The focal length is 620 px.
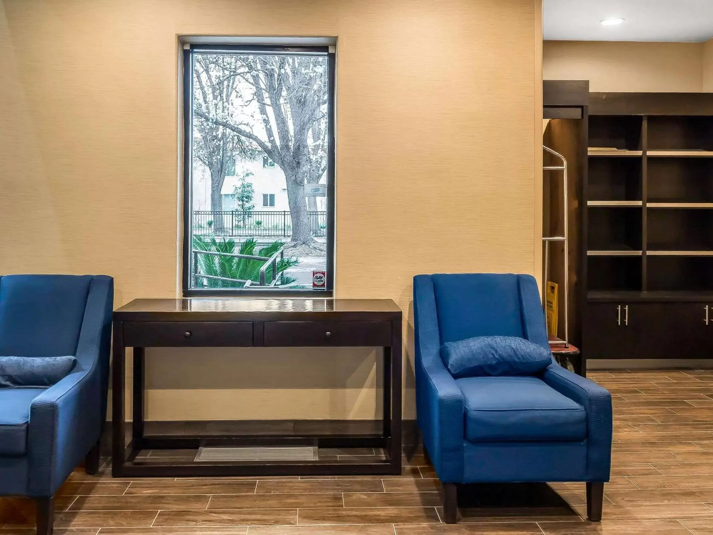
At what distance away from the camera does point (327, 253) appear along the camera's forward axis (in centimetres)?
360

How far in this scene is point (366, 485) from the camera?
286 cm

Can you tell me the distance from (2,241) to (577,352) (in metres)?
3.26

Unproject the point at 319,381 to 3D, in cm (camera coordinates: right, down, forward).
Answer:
(-21, 62, 343)

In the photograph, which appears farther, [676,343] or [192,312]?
[676,343]

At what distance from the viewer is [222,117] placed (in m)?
3.59

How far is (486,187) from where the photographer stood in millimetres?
3420

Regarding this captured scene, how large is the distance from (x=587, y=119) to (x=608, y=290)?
168 centimetres

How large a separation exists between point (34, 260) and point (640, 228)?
15.4ft

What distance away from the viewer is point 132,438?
3.29 metres

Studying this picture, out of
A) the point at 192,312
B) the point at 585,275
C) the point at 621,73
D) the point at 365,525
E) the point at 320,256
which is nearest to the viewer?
the point at 365,525

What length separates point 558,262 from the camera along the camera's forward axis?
474 centimetres

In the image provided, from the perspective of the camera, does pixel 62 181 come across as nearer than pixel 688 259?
Yes

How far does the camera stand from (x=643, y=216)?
536 centimetres

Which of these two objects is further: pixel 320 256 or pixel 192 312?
pixel 320 256

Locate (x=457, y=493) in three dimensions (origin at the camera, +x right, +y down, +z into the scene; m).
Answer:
(0.45, 1.01, 2.77)

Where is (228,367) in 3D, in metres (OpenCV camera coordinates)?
(-0.70, 0.55, 3.42)

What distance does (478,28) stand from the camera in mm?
3390

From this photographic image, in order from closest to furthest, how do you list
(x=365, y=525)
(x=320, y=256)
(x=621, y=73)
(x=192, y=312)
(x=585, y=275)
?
1. (x=365, y=525)
2. (x=192, y=312)
3. (x=320, y=256)
4. (x=585, y=275)
5. (x=621, y=73)

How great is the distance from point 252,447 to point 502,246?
1727 millimetres

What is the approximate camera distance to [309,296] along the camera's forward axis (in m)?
3.57

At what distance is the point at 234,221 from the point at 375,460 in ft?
5.09

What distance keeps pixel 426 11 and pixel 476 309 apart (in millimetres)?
1643
